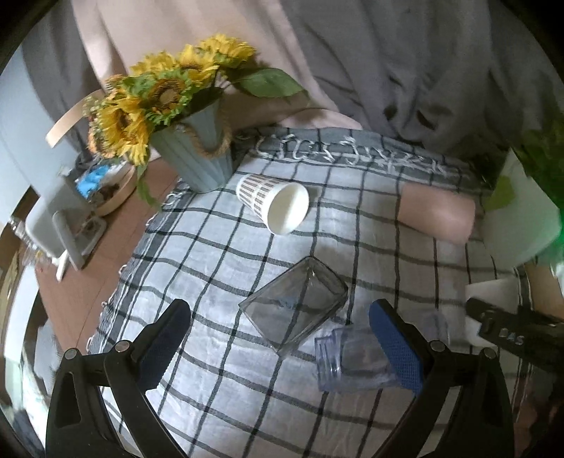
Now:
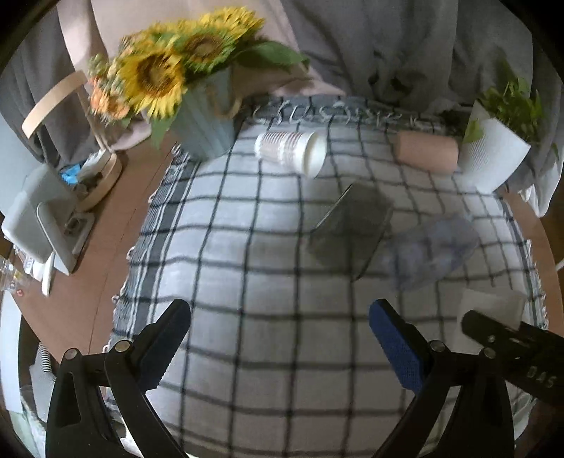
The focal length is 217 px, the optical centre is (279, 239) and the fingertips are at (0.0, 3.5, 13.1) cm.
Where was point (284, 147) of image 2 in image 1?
[256, 198]
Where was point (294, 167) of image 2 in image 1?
[263, 220]
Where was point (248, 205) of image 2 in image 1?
[217, 252]
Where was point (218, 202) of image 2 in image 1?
[194, 241]
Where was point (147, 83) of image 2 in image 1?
[125, 130]
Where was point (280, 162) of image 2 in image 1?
[254, 211]
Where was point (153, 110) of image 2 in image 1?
[133, 156]
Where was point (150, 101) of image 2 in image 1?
[129, 147]
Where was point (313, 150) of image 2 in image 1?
[293, 201]
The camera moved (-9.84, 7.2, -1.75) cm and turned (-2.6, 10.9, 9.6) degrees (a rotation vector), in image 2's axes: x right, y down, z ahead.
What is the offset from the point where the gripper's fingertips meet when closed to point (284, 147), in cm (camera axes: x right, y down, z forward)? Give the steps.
Same point in image 1: (256, 198)
Lens distortion: small
Corrected for the turn = (256, 198) rotated by (2.6, -10.9, -9.6) degrees = (205, 194)
Disparity in x = 205 - 284 = -79 px
Pixels from centre = 205 - 279 = -74 px
Depth = (focal length · move right - pixels from centre · move ahead) / disparity = (217 · (-9.84) - (-74) · (-1.75)) / (-79) = (-2135.28 - 129.5) / (-79) = -2264.78 / (-79) = 28.7 cm
Right of the camera ≈ 0.7 cm
Down from the camera ≈ -13.0 cm
Offset = (right, down, depth) - fingertips = (0.7, -13.0, 28.7) - (0.0, 3.5, 13.1) = (0.7, -16.5, 15.6) cm
Between the fingers? no
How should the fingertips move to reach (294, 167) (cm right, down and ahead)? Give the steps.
Same point in image 1: (263, 220)
Lens distortion: small
Corrected for the turn = (263, 220) rotated by (2.6, -10.9, -9.6) degrees = (216, 216)
Disparity in x = 216 - 294 = -78 px
Pixels from centre = 216 - 279 = -63 px
Depth = (focal length · move right - pixels from centre · move ahead) / disparity = (217 · (-9.84) - (-63) · (-1.75)) / (-78) = (-2135.28 - 110.25) / (-78) = -2245.53 / (-78) = 28.8 cm
Right of the camera ≈ 2.0 cm
Down from the camera ≈ -9.9 cm
Offset = (right, down, depth) - fingertips = (2.0, -9.9, 28.8) - (0.0, 3.5, 13.1) = (2.0, -13.4, 15.7) cm
Between the fingers? no
